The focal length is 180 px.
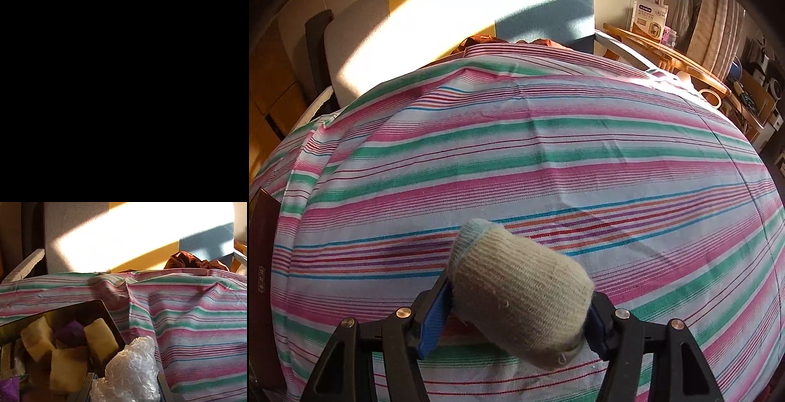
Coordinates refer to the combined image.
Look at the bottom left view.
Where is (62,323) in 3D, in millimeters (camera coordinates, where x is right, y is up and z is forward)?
(-116, -39, 327)

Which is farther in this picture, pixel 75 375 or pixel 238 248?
pixel 238 248

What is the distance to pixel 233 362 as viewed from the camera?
0.265 meters

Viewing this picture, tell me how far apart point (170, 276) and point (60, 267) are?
2.426 feet

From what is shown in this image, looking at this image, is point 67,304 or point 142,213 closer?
point 67,304

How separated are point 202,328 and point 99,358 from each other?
224 mm

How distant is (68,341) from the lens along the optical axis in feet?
0.922

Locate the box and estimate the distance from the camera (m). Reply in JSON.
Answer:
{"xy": [77, 313], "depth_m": 0.327}

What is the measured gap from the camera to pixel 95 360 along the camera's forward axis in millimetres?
241

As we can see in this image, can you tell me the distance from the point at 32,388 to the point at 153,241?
90.6 cm

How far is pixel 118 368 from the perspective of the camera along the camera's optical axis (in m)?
0.101

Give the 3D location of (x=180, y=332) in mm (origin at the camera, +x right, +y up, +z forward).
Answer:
(106, -55, 318)

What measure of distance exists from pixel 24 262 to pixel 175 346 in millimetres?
802

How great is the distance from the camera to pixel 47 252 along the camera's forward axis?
3.162 feet

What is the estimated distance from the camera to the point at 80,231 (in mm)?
929

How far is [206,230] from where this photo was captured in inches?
35.93

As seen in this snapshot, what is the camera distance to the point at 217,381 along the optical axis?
23.4 cm

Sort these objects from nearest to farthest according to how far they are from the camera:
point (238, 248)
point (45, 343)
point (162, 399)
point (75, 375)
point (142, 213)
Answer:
point (162, 399)
point (75, 375)
point (45, 343)
point (142, 213)
point (238, 248)
